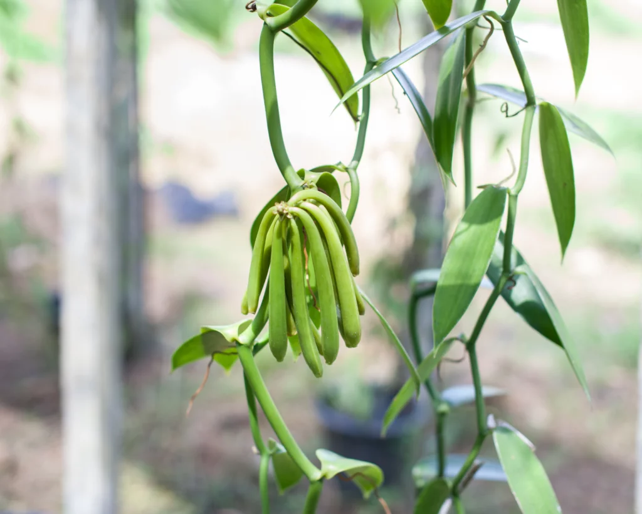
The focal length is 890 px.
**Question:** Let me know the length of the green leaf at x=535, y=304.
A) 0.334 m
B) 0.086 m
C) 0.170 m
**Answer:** C)

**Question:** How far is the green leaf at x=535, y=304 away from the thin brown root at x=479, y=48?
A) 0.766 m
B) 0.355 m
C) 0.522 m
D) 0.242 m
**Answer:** D)

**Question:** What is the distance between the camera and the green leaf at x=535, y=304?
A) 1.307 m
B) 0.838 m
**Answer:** B)

